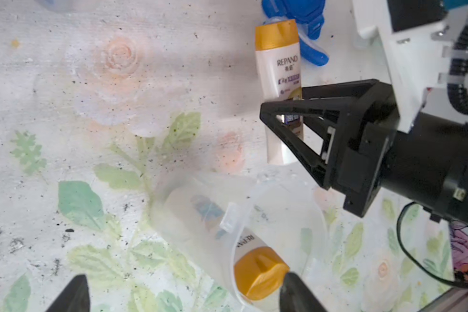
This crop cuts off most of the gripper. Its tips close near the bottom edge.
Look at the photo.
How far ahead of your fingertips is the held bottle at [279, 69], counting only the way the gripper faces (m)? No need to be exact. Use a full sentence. Along where the gripper points, the separation between its tips and the held bottle at [279, 69] is 0.19 m.
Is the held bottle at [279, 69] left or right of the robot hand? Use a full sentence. The held bottle at [279, 69] is positioned to the gripper's right.
